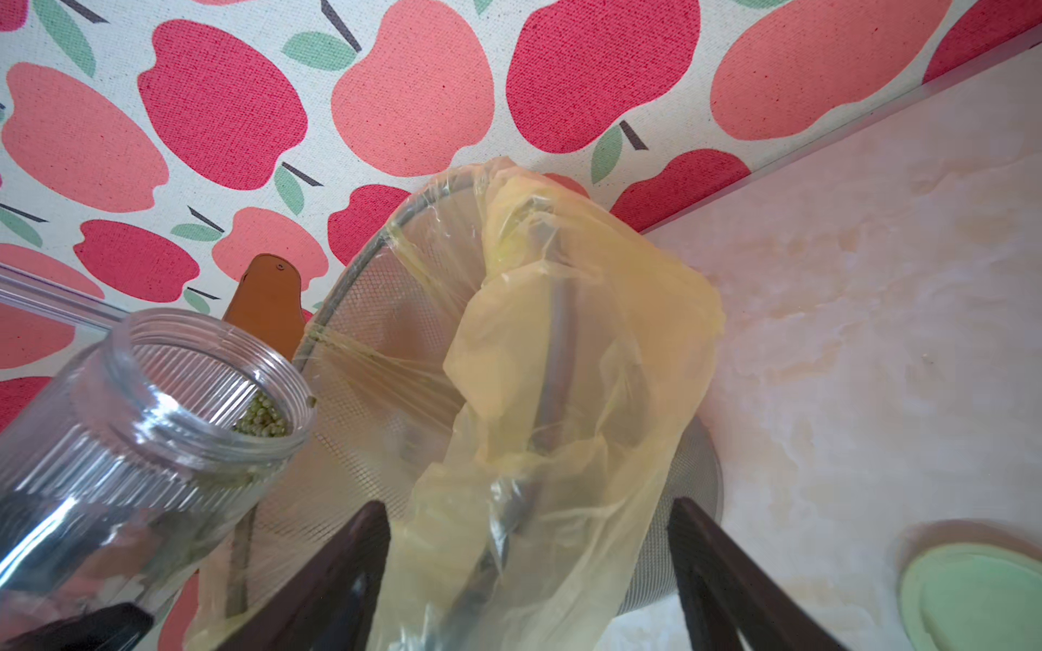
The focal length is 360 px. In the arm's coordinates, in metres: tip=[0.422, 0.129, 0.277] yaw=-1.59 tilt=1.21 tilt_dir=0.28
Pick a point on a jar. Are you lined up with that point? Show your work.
Jar: at (132, 478)
Going straight down, the gripper lands at: (753, 579)
Offset right in the picture ≈ -0.094 m
Offset up in the picture ≈ 0.010 m
Picture right, in the arm's axes = (cos(yaw), sin(yaw)) = (cos(-1.59), sin(-1.59)) = (-0.019, -1.000)
Picture up, in the arm's axes = (-sin(yaw), cos(yaw)) = (1.000, -0.019)
Move = offset right × picture right + offset up × picture up = -0.094 × (-0.019, -1.000) + 0.010 × (1.000, -0.019) = (0.012, 0.094) m
Target = tip + move = (0.422, 0.129) + (0.012, 0.094) = (0.434, 0.223) m
Length of the move = √(0.012² + 0.094²) = 0.095 m
Lined up (within 0.02 m)? 0.095 ≥ 0.02, so no
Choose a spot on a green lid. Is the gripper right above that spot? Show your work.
Green lid: at (957, 604)
Going straight down, the gripper lands at: (753, 579)
Offset right in the picture ≈ 0.098 m
Offset up in the picture ≈ -0.013 m
Picture right, in the arm's axes = (cos(yaw), sin(yaw)) = (cos(-1.59), sin(-1.59)) = (-0.019, -1.000)
Picture up, in the arm's axes = (-sin(yaw), cos(yaw)) = (1.000, -0.019)
Move = offset right × picture right + offset up × picture up = 0.098 × (-0.019, -1.000) + (-0.013) × (1.000, -0.019) = (-0.015, -0.098) m
Target = tip + move = (0.422, 0.129) + (-0.015, -0.098) = (0.407, 0.031) m
Length of the move = √((-0.015)² + (-0.098)²) = 0.099 m
Lined up (within 0.02 m)? 0.099 ≥ 0.02, so no
